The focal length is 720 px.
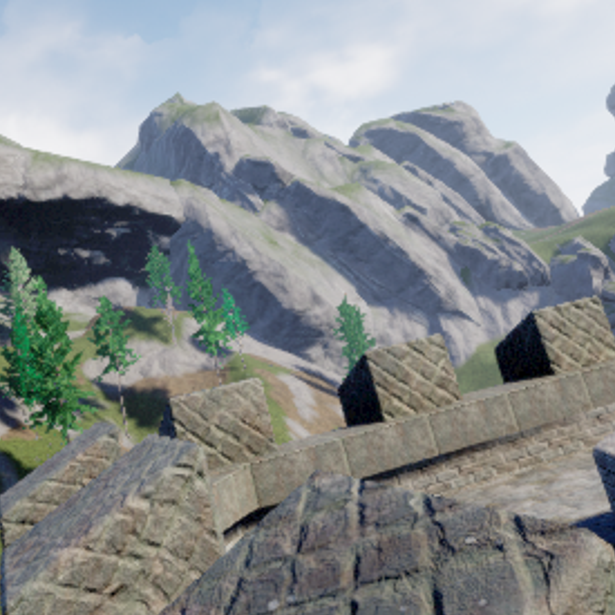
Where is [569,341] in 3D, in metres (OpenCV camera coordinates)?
(3.91, 0.36, 12.60)

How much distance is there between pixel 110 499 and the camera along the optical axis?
4.43 m

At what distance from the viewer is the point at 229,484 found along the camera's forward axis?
9.32 metres

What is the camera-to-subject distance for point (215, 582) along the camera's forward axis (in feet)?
8.23

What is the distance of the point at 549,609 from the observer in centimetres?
159

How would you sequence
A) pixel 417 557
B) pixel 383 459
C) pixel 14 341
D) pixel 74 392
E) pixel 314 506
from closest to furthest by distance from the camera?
pixel 417 557 → pixel 314 506 → pixel 383 459 → pixel 74 392 → pixel 14 341

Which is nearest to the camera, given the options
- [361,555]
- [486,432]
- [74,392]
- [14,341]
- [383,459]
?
[361,555]

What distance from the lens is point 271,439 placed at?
1041 cm

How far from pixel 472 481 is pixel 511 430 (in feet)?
3.07

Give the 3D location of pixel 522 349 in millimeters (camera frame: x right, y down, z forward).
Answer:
(3281, 529, 12849)

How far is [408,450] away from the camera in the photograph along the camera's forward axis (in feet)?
35.5

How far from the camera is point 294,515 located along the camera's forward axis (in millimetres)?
2605

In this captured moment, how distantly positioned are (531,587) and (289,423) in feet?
244

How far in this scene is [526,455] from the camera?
1163 centimetres

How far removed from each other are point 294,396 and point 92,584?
77835 mm

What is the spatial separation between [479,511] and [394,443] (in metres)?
8.89

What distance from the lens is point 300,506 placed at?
2638mm

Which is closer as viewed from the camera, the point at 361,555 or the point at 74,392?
the point at 361,555

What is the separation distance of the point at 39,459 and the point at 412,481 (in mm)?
56009

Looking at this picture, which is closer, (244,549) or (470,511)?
(470,511)

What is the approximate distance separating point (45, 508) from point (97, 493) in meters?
2.26

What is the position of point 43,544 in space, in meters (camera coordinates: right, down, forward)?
(-1.63, 1.41, 4.47)

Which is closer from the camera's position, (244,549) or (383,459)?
(244,549)
